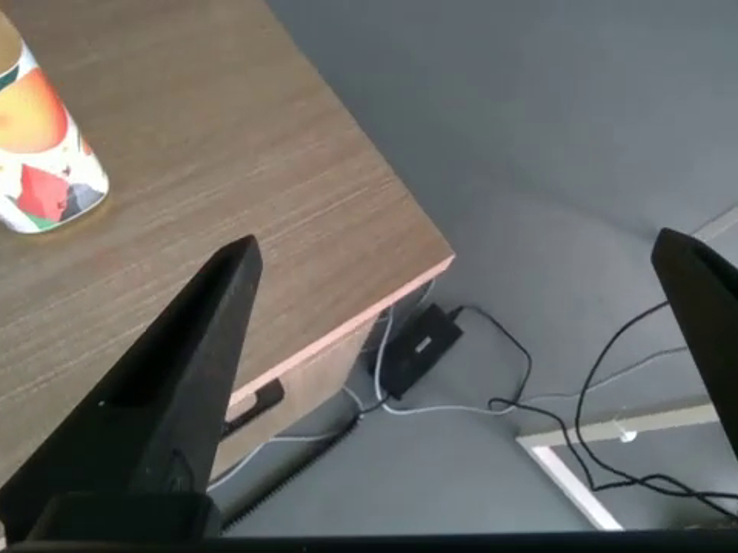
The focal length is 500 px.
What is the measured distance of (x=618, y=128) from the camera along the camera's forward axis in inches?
57.67

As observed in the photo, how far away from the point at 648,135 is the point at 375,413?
1.200m

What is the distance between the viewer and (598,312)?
120.2 centimetres

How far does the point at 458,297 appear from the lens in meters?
1.172

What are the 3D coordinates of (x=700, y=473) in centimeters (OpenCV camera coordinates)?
(76.8, 45.9, 108.1)

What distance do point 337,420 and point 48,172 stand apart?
830mm

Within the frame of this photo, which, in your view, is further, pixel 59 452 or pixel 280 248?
pixel 280 248

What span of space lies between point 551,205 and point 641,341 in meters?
0.425

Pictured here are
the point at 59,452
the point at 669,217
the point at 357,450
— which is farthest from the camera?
the point at 669,217

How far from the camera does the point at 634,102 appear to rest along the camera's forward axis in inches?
59.87

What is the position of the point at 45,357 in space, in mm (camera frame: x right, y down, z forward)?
(-177, 44, 291)

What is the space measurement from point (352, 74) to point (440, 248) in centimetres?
118.6

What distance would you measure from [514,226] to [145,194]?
107.5 cm

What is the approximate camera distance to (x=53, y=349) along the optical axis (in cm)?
29.3

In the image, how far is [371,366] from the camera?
1078mm

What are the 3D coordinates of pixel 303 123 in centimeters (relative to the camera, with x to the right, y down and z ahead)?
(-4.8, -11.6, 38.1)

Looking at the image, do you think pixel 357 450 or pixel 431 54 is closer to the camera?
pixel 357 450

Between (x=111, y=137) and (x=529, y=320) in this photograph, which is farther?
(x=529, y=320)

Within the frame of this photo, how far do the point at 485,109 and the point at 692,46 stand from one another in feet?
3.073

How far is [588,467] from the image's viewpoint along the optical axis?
1065mm

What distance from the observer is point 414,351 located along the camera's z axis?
107.0cm

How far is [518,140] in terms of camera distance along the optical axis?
139.2 cm

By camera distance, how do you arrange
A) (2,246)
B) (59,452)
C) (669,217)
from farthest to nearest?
(669,217), (2,246), (59,452)
